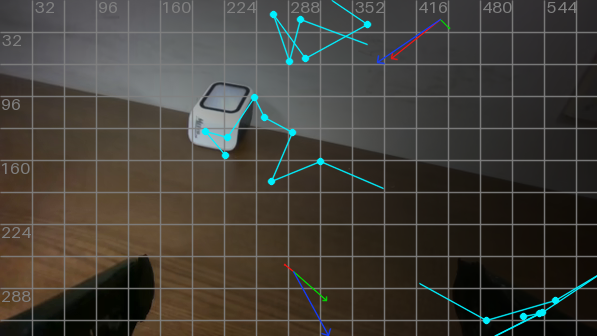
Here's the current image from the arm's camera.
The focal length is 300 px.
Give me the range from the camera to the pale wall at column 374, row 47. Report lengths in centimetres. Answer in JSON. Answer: {"answer_cm": 53.3}
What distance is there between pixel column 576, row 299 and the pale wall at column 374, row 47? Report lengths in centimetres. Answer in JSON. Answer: {"answer_cm": 44.6}
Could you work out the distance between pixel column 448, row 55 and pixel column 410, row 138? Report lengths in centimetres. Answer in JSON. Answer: {"answer_cm": 16.0}
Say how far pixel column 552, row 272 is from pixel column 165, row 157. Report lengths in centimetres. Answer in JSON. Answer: {"answer_cm": 56.2}
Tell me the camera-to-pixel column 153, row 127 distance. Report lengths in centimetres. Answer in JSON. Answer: {"answer_cm": 58.0}
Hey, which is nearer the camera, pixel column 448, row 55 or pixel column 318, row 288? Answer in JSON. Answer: {"answer": "pixel column 318, row 288"}
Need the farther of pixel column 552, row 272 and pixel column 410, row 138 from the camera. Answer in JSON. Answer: {"answer": "pixel column 410, row 138"}
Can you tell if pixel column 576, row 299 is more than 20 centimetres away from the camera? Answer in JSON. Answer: {"answer": true}
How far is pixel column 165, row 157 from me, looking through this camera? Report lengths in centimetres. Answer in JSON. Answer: {"answer_cm": 49.0}
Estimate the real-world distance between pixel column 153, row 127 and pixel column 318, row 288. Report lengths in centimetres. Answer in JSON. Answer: {"answer_cm": 45.3}
